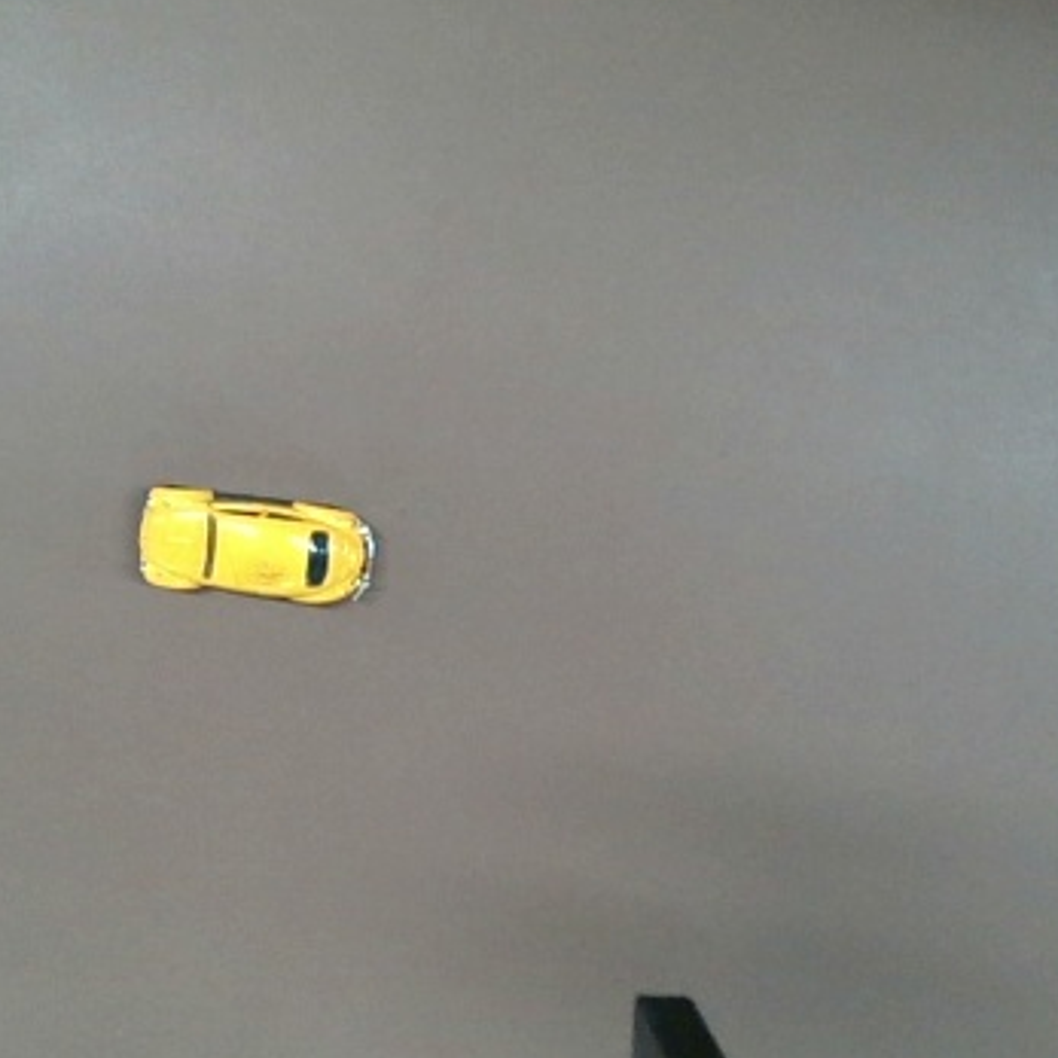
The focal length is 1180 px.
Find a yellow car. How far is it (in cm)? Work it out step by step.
Pixel: (300, 553)
Edges: (140, 534), (373, 557)
Span in the image = √((373 - 140)² + (557 - 534)²) = 234 px
Actual span ≈ 10.9 cm
Distance from the camera = focal length × actual span / span in the image = 1180 × 10.9 / 234 = 55.0 cm
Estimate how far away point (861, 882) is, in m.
0.59
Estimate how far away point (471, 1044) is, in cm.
60.8
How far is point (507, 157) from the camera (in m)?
0.55
